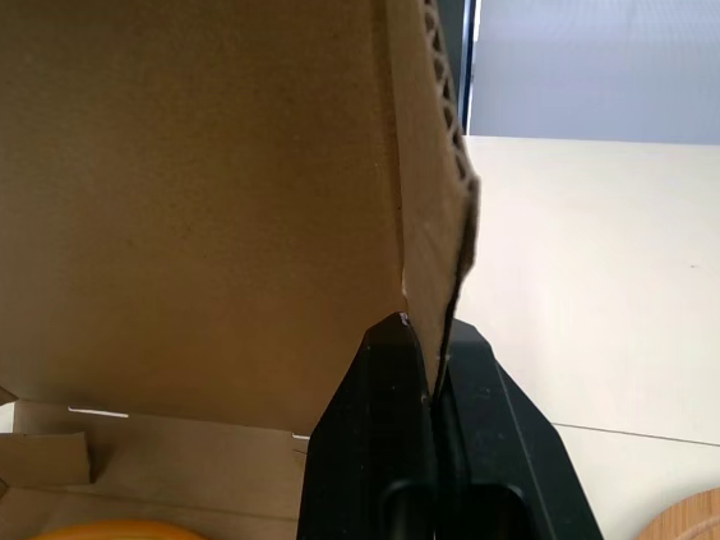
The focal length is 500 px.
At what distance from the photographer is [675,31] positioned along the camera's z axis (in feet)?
1.92

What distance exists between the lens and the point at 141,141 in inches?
4.11

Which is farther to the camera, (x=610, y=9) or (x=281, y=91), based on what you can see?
(x=610, y=9)

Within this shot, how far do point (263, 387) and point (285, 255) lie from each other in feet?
0.29

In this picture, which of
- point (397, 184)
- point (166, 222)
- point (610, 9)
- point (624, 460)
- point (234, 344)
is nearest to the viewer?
point (397, 184)

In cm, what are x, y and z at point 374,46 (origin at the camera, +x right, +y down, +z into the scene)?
(0.2, -3.5, 7.9)

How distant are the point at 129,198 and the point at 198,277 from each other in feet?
0.10

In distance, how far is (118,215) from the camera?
0.12m

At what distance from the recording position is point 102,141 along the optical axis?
0.346 ft

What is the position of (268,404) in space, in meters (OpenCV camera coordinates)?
(-0.038, 0.056, 0.209)

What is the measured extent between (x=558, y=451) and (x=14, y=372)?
0.25 m

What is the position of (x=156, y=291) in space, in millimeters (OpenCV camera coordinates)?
(-60, 6, 149)

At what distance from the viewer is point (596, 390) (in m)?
0.27

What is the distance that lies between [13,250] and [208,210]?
67 millimetres

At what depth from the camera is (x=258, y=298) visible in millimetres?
141

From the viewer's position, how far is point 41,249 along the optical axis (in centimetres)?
14.0

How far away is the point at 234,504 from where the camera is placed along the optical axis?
0.22 metres

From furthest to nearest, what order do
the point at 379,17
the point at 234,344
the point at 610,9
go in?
the point at 610,9 → the point at 234,344 → the point at 379,17

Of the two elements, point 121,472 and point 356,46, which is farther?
point 121,472

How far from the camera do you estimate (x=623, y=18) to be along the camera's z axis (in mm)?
596

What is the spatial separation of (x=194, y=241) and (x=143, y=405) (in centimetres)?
14.6

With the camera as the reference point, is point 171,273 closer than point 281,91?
No

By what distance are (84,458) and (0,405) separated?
64 mm
